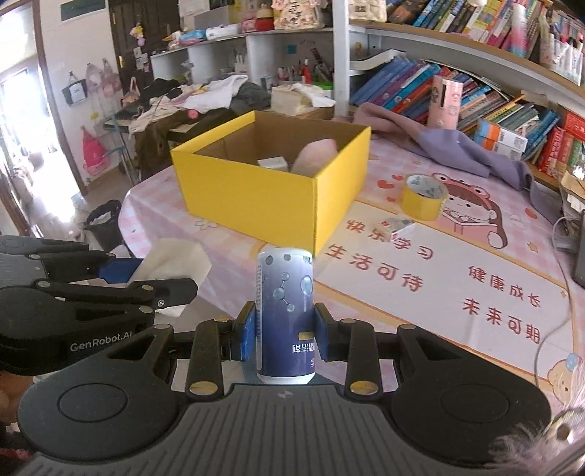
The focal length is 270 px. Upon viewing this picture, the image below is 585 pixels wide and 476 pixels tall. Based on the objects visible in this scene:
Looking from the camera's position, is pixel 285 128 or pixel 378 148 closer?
pixel 285 128

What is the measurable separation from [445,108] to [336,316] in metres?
0.604

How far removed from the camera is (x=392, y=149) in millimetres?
612

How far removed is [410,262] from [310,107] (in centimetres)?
52.6

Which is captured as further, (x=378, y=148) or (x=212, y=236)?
(x=378, y=148)

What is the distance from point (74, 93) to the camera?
1.607 metres

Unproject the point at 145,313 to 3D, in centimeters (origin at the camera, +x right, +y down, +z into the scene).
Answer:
(-6.4, 3.3, 11.4)

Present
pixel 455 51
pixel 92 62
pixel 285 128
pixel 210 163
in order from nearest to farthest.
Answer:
pixel 210 163
pixel 285 128
pixel 455 51
pixel 92 62

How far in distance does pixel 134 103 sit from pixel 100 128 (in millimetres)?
1308

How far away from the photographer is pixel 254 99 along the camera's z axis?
2.722 feet

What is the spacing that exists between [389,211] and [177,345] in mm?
409

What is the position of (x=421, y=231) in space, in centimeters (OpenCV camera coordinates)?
(21.4, -1.8, 38.3)

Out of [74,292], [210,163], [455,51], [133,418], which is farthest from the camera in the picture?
[455,51]

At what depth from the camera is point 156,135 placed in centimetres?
81.9

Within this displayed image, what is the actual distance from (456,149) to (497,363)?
19.40 inches

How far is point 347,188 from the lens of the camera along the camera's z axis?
1.266ft

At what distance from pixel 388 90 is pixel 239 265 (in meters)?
0.696

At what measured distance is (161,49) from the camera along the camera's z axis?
4.040 ft

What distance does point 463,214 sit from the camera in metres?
0.413

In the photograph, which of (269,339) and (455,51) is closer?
(269,339)

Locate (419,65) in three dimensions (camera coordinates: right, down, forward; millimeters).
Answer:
(386, -503, 578)

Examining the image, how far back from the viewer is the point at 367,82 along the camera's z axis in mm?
743

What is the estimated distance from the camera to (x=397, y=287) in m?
0.311
